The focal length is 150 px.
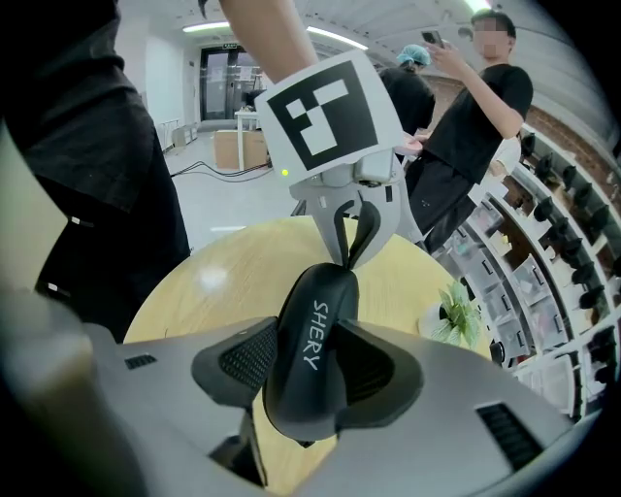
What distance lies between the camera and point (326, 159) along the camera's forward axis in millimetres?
91

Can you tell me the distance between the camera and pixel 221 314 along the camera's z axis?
136 millimetres

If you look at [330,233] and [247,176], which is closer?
[330,233]

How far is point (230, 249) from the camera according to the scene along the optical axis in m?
0.188

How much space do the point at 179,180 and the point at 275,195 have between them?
139.3 cm

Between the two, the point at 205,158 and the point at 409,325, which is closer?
the point at 409,325

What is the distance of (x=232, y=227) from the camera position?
121.0 centimetres

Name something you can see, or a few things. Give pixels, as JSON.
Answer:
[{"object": "glasses case", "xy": [316, 310]}]

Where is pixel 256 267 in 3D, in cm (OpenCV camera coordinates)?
(-6.8, 2.5, 18.2)

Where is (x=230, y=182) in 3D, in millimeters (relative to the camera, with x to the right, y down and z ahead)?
(-985, -824, 1606)

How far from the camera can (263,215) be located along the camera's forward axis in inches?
54.52

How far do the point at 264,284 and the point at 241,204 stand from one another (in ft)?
4.874

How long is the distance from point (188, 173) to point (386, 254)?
2.518 metres

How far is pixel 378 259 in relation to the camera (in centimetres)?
23.5

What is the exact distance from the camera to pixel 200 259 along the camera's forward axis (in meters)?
0.168

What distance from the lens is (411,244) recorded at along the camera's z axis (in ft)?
0.938

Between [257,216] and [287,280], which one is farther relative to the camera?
[257,216]

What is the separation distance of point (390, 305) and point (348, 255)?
95mm
